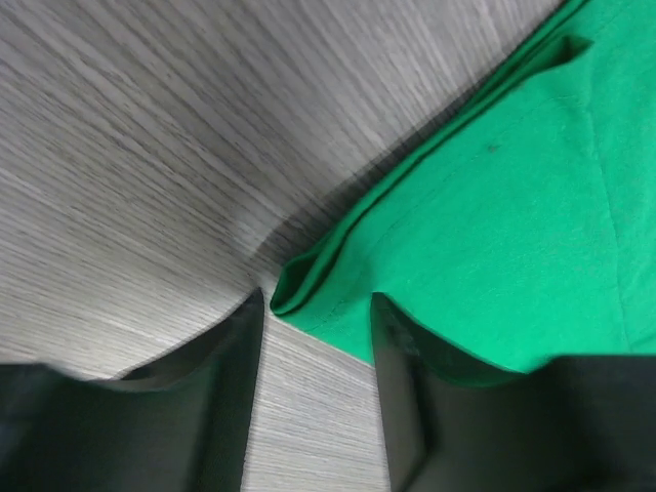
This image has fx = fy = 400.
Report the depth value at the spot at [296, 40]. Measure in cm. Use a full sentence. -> Seen from the camera, the spot at [296, 40] lies at a depth of 11 cm.
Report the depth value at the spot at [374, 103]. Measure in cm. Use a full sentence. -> Seen from the camera, the spot at [374, 103] lies at a depth of 12 cm.
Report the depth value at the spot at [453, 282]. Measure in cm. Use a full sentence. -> Seen from the camera, the spot at [453, 282] lies at a depth of 19 cm.
